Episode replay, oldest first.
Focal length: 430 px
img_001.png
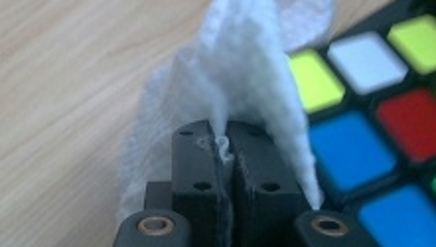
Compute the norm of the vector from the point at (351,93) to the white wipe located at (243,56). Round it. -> 3 cm.
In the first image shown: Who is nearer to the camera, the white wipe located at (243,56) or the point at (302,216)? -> The point at (302,216).
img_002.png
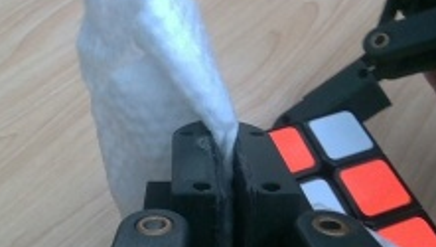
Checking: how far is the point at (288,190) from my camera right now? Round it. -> 8 cm.
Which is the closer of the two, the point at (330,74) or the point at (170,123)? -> The point at (170,123).
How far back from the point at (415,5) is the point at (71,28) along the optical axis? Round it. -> 14 cm.
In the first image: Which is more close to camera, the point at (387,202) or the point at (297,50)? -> The point at (387,202).
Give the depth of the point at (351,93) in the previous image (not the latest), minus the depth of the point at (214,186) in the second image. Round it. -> 3 cm.
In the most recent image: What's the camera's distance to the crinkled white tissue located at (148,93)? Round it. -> 10 cm.
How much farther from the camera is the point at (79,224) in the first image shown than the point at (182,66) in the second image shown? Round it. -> 8 cm.
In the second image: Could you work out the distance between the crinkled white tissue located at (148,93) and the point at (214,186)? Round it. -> 3 cm.
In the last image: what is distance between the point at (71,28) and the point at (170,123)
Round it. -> 21 cm.
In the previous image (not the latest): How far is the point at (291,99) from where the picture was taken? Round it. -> 9 cm.
